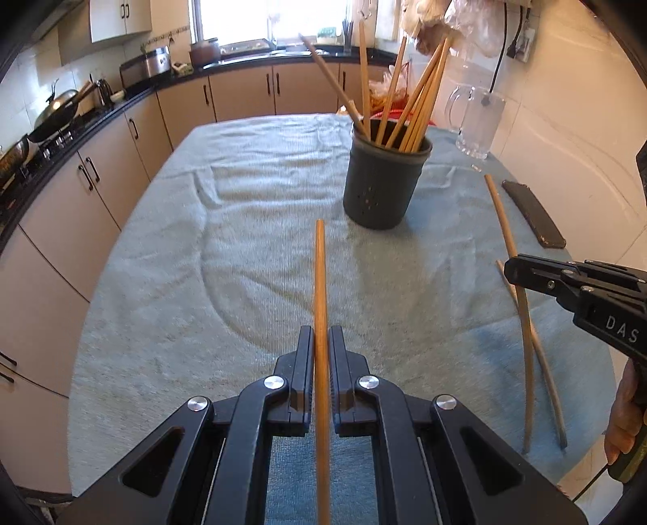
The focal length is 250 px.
spatial distance point [495, 232] to the teal cloth at [226, 282]	0.338 m
depth of the wooden chopstick at [320, 279]	0.138 m
nearer item, the teal cloth at [226, 282] vs point [495, 232]	the teal cloth at [226, 282]
point [349, 313] camera depth	0.206 m
estimated depth of point [335, 178]	0.321 m
point [462, 113] z distance from camera	0.402 m
point [479, 242] camera depth	0.263 m
point [398, 277] range from camera	0.229 m
